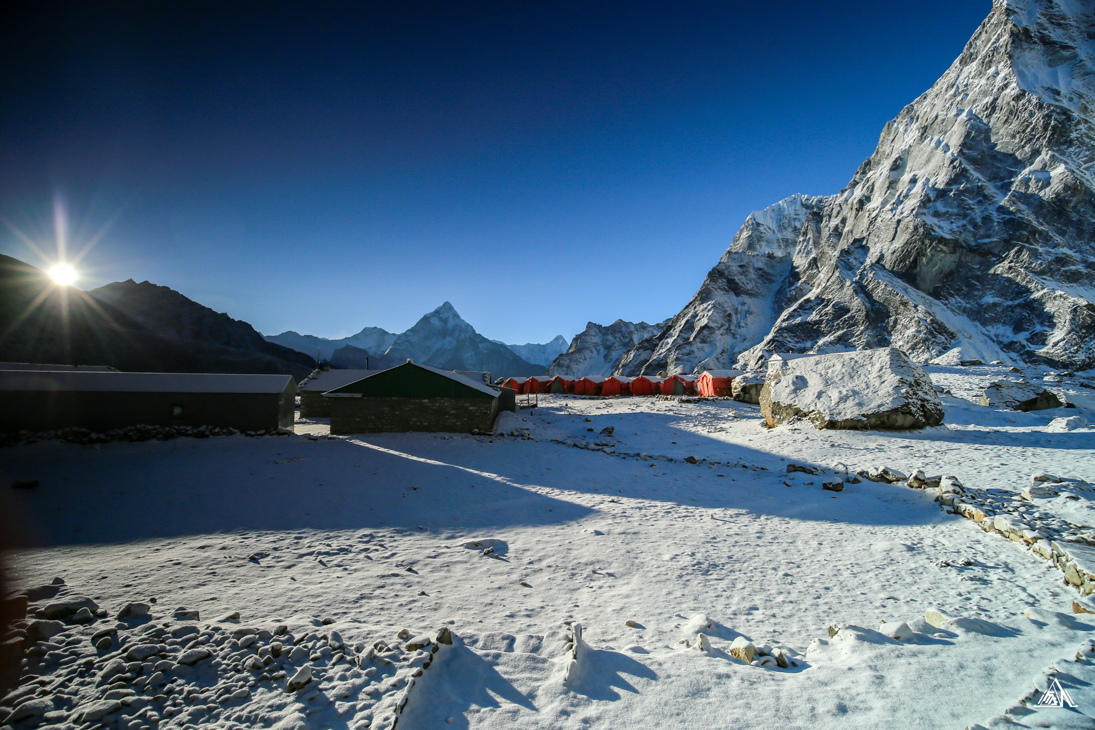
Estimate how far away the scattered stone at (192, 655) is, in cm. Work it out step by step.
Opposite edges: (177, 663), (207, 649)
True span ≈ 35.0 cm
Span in the image = sqrt((207 - 177)^2 + (663 - 649)^2) = 33 px
Focal length ≈ 410 px
Distance = focal length * true span / span in the image = 410 * 35.0 / 33 = 434.8 cm
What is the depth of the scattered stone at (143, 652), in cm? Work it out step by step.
Opposite edges: (126, 655), (159, 649)
True span ≈ 36.2 cm
Span in the image = sqrt((159 - 126)^2 + (655 - 649)^2) = 34 px
Distance = focal length * true span / span in the image = 410 * 36.2 / 34 = 436.5 cm
